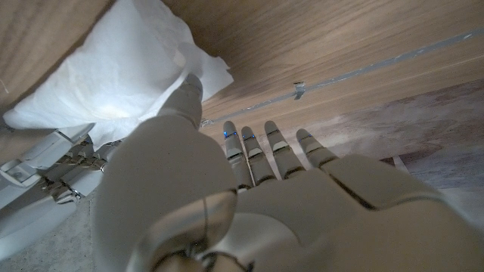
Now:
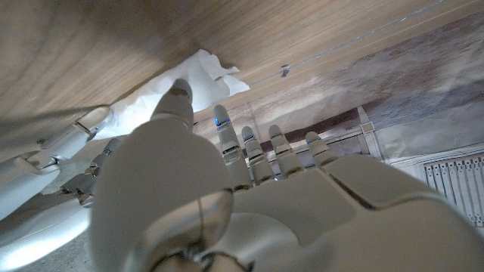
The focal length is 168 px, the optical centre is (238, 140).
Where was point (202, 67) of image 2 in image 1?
[145, 16]
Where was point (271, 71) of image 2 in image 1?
[280, 88]
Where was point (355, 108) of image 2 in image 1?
[390, 158]
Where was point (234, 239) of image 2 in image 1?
moved
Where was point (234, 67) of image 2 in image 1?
[225, 61]
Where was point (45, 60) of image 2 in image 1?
out of view
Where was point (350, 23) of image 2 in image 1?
[394, 15]
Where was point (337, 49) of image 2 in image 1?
[369, 73]
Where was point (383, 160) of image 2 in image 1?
hidden
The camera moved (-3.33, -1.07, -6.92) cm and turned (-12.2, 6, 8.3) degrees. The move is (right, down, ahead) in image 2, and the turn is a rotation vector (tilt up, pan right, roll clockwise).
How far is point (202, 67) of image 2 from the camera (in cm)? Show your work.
Same point in image 1: (145, 16)
Lens distortion: small, but non-square pixels can throw off triangulation
Depth by eye ≈ 13.3 cm
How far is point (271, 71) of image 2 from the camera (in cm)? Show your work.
Same point in image 1: (280, 88)
Lens distortion: small, but non-square pixels can throw off triangulation
Depth by eye ≈ 27.8 cm
